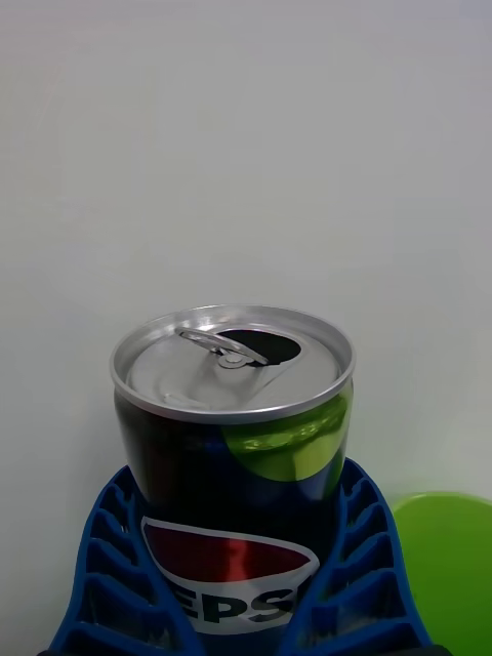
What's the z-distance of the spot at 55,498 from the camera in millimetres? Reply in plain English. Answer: Roughly 199 mm from the viewpoint.
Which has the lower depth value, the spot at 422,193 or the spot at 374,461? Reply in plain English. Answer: The closer one is the spot at 422,193.
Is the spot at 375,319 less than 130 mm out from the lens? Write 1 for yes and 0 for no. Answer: 0
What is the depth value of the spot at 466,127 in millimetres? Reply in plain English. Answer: Estimated at 209 mm.
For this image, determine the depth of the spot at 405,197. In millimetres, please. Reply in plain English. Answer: Close to 208 mm.
